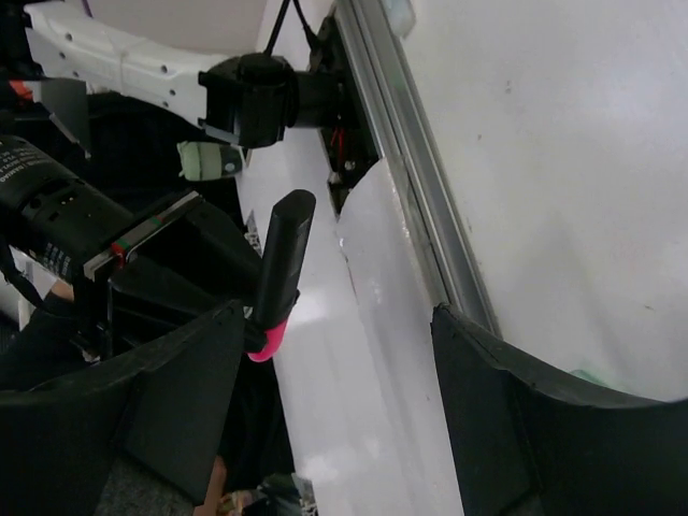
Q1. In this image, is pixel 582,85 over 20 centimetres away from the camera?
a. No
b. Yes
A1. b.

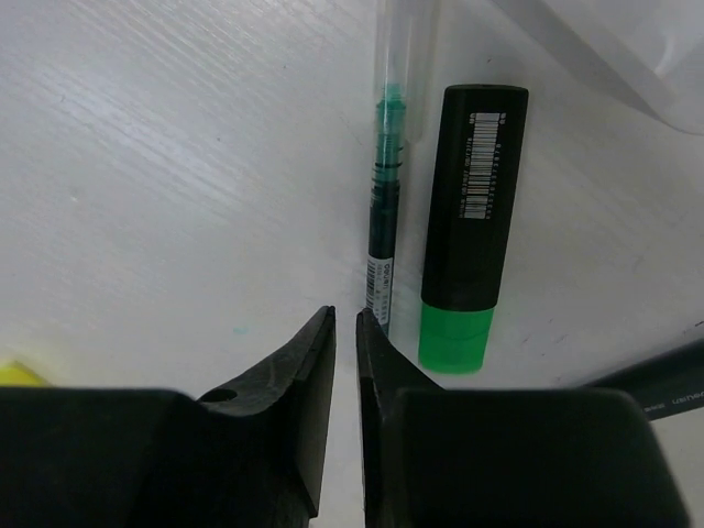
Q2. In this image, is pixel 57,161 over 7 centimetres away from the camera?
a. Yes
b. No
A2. a.

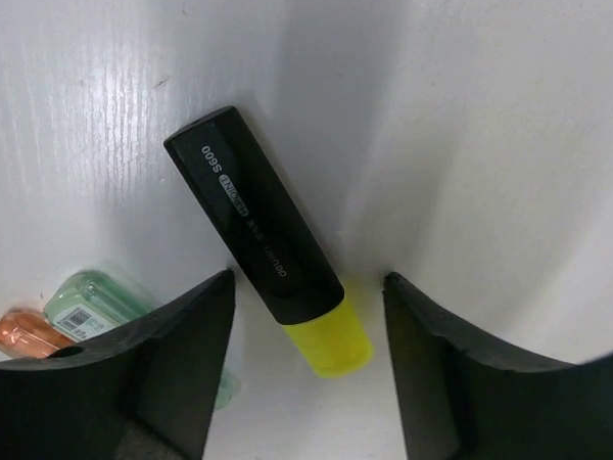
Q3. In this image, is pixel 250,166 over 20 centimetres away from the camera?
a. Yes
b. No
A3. b.

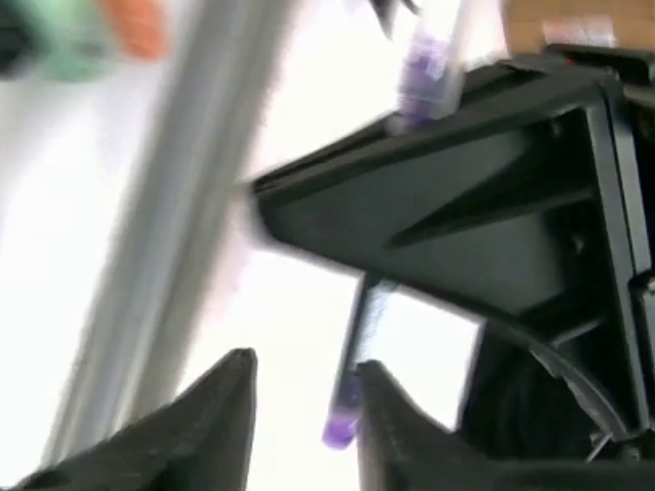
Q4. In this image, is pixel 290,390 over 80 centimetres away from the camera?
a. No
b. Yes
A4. a.

